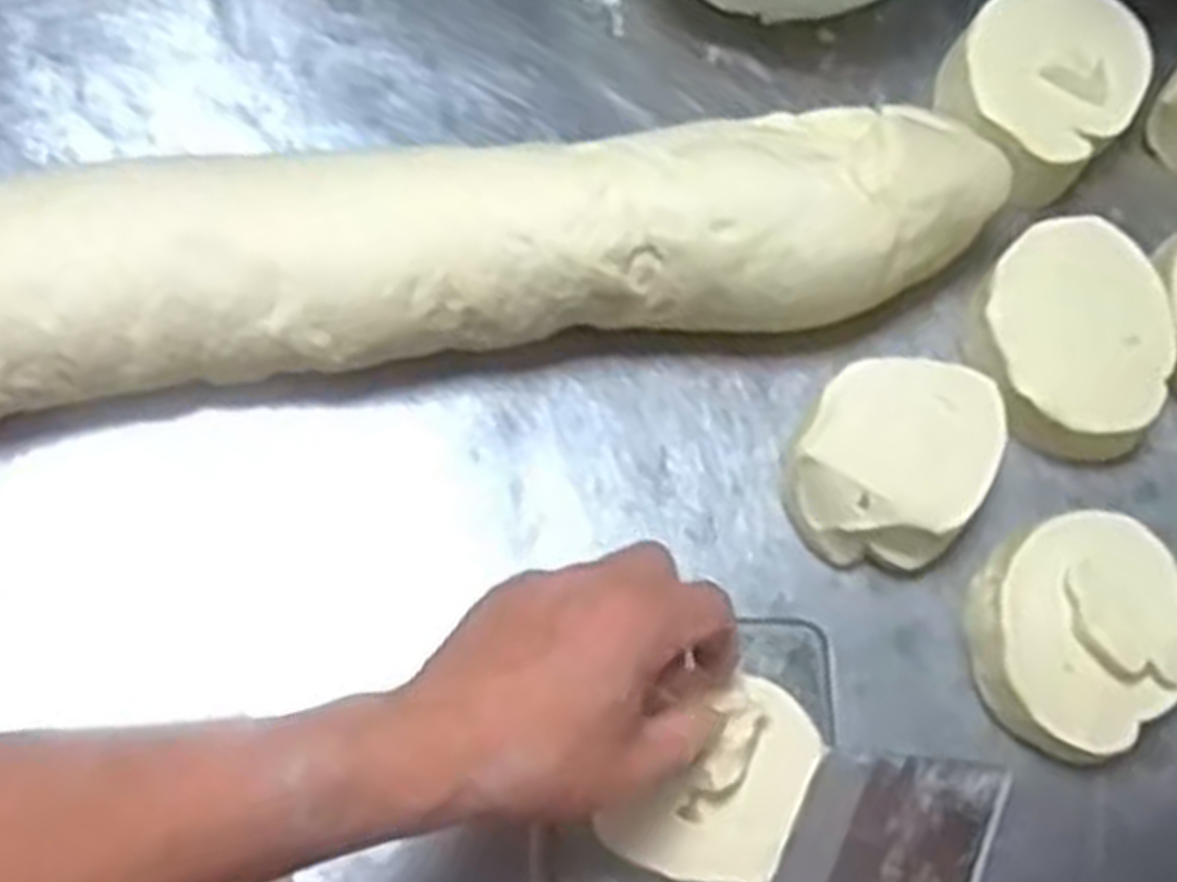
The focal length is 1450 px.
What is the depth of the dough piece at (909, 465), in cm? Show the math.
Edges: (783, 465), (1000, 465)
Real size ≈ 10.0 cm
Size in the image = 1000 - 783 = 217 px
Distance from the camera = focal length × real size / size in the image = 1450 × 10.0 / 217 = 66.8 cm
